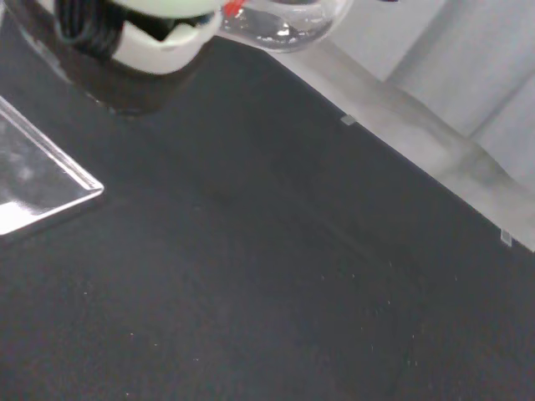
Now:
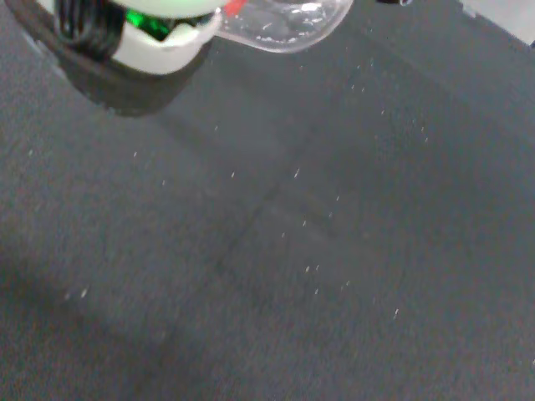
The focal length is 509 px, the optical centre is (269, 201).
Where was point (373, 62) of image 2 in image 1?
[430, 328]
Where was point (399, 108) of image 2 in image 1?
[450, 377]
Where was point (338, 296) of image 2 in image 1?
out of view
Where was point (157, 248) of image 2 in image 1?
out of view
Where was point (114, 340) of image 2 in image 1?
out of view
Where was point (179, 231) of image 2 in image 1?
out of view
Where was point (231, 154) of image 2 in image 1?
out of view
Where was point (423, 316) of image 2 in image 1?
out of view
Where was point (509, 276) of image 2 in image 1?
out of view
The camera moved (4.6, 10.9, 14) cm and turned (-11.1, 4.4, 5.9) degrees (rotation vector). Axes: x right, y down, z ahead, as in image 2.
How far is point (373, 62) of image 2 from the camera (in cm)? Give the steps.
Same point in image 1: (430, 328)
Lens distortion: small
Without the rotation = (430, 328) rotated by (11.1, -4.4, -5.9) degrees = (391, 211)
Disparity in y = 211 - 62 = 149 px
Pixels from centre = 211 - 201 = 10 px
Depth = (focal length × move down - pixels from centre × move ahead) / disparity = (509 × 10.9 - 10 × 14) / 149 = (5548.1 - 140) / 149 = 5408.1 / 149 = 36.3 cm
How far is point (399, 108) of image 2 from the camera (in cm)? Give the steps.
Same point in image 1: (450, 377)
Lens distortion: small
Without the rotation = (450, 377) rotated by (11.1, -4.4, -5.9) degrees = (411, 254)
Disparity in y = 254 - 108 = 146 px
Pixels from centre = 254 - 201 = 53 px
Depth = (focal length × move down - pixels from centre × move ahead) / disparity = (509 × 10.9 - 53 × 14) / 146 = (5548.1 - 742) / 146 = 4806.1 / 146 = 32.9 cm
